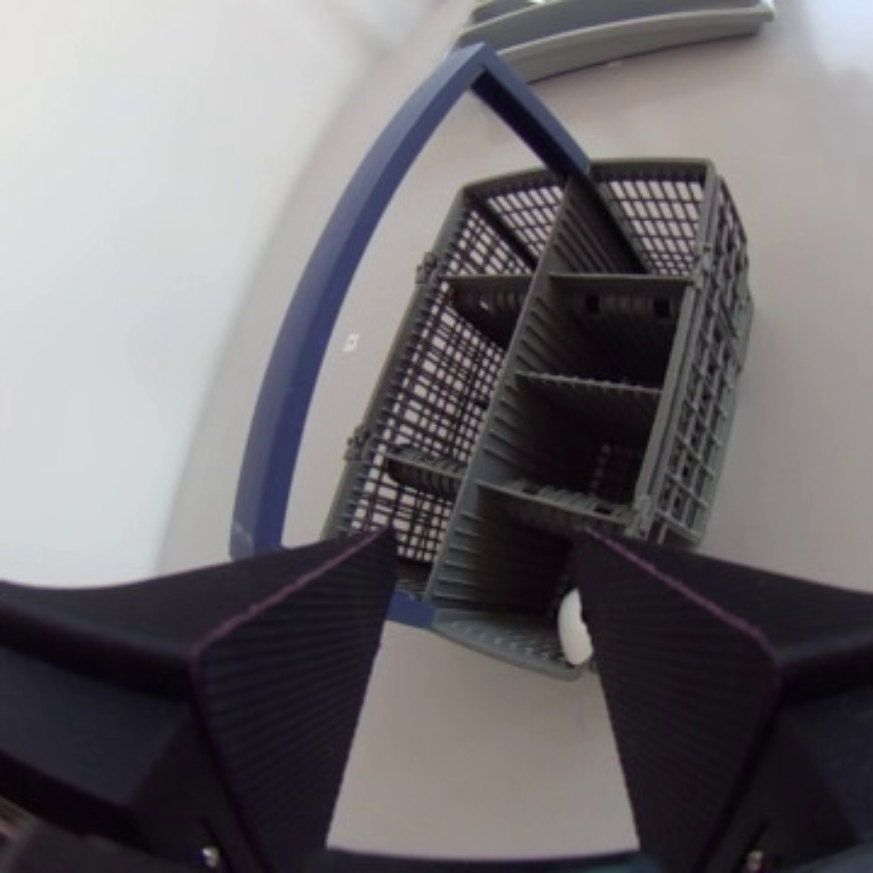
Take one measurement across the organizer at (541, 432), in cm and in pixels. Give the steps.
True size ≈ 16.9 cm
Edge pixels: (402, 331), (722, 457)
Size in pixels = √((722 − 402)² + (457 − 331)²) = 344 px
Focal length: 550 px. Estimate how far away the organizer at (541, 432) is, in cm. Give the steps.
Distance = focal length × true size / size in pixels = 550 × 16.9 / 344 = 27.0 cm
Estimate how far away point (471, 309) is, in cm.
30.3
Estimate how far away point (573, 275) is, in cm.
24.2
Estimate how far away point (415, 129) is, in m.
0.168
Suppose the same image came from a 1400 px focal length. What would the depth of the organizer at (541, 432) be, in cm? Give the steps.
Distance = focal length × true size / size in pixels = 1400 × 16.9 / 344 = 68.8 cm
